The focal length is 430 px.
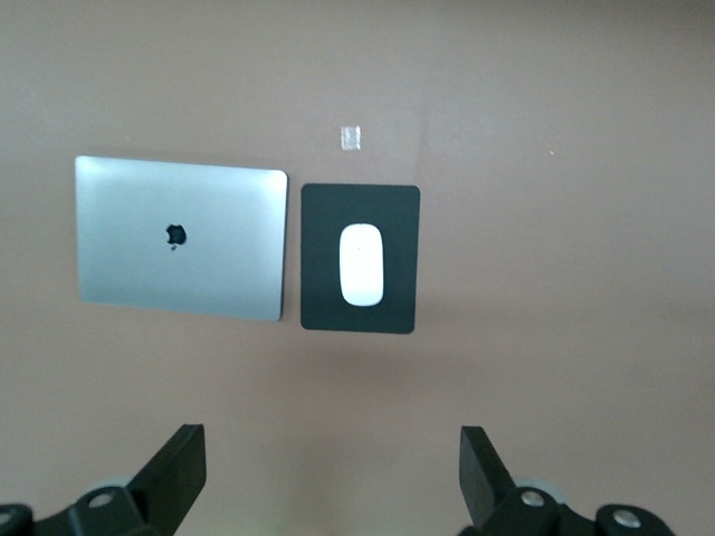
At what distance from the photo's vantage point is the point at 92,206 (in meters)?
0.61

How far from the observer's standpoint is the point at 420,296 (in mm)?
608

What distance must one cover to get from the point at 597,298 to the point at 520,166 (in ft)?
0.69

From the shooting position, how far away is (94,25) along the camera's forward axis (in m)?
0.58

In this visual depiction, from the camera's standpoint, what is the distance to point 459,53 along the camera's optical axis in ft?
1.81

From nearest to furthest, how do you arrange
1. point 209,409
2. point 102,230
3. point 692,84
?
point 692,84 → point 102,230 → point 209,409

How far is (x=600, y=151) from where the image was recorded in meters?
0.56

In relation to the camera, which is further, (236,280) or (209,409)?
(209,409)

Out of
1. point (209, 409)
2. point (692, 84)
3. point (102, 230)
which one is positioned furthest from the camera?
point (209, 409)

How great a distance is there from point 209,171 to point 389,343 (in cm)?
34.6

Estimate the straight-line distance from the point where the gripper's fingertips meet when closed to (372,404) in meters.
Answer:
0.49

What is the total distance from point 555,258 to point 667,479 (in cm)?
37.1

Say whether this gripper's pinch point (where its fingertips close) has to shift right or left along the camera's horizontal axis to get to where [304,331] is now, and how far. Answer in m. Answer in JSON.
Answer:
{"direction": "left", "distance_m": 0.072}

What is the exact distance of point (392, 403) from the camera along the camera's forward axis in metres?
0.64

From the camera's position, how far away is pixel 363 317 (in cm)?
61.8

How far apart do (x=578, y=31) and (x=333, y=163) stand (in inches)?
13.75

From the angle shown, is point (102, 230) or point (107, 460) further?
point (107, 460)

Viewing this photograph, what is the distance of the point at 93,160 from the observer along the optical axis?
1.972 feet

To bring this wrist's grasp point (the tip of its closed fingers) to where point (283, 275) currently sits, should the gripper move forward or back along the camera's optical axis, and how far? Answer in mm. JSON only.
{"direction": "forward", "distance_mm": 451}

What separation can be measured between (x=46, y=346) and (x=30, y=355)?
0.03 meters

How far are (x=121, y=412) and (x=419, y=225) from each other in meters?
0.54

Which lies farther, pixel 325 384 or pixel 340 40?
pixel 325 384

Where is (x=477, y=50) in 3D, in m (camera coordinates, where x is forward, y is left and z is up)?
(0.550, -0.149, 0.284)

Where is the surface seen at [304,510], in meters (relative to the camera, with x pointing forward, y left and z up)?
(0.678, 0.089, -0.375)

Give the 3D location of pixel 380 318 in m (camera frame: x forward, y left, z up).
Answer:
(0.617, -0.028, -0.065)

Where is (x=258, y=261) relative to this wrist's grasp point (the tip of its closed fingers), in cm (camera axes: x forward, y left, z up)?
(44.1, 13.3, 7.8)

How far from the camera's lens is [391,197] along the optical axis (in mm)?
588
